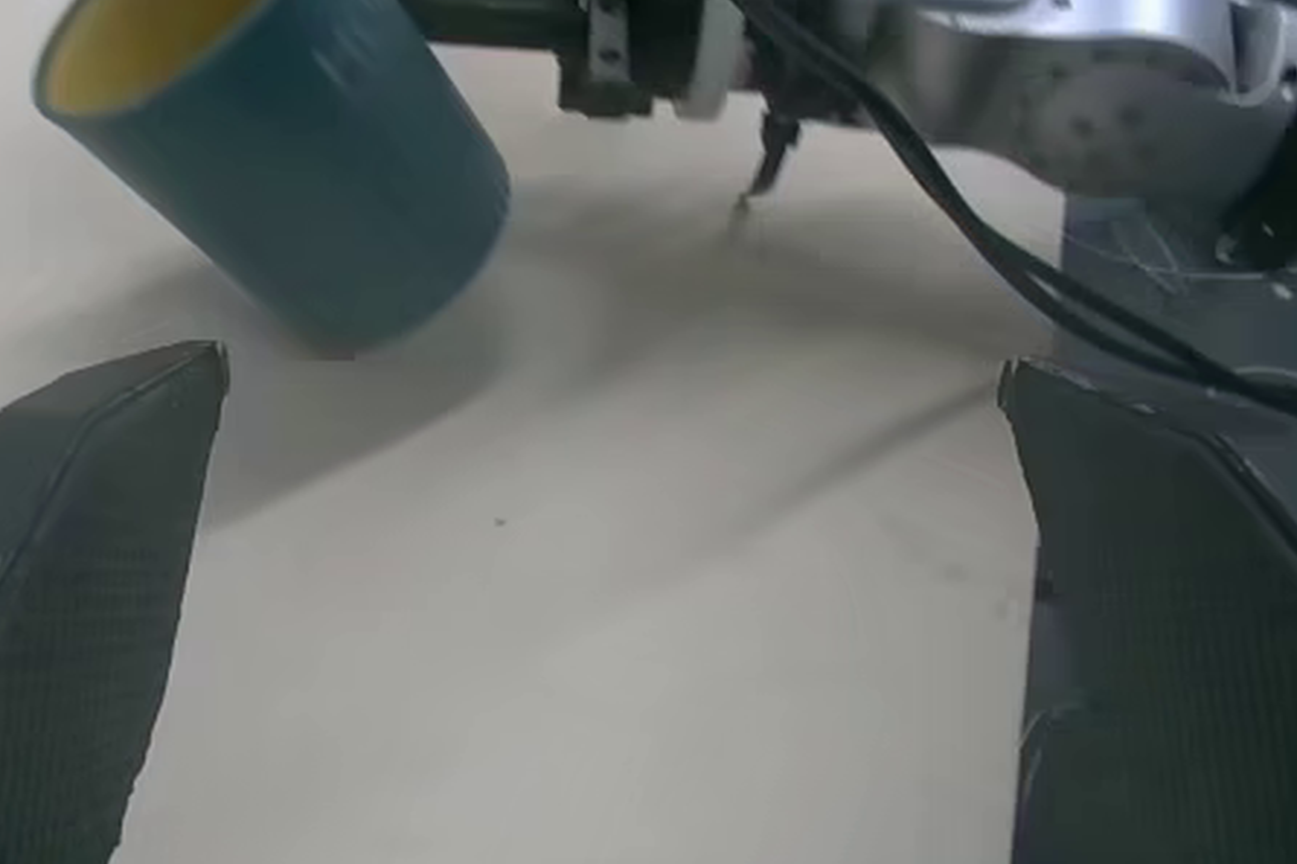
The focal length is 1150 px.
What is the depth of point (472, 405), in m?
0.307
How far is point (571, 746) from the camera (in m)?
0.246
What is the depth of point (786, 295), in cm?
34.6
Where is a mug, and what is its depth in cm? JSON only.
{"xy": [239, 68], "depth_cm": 23.6}
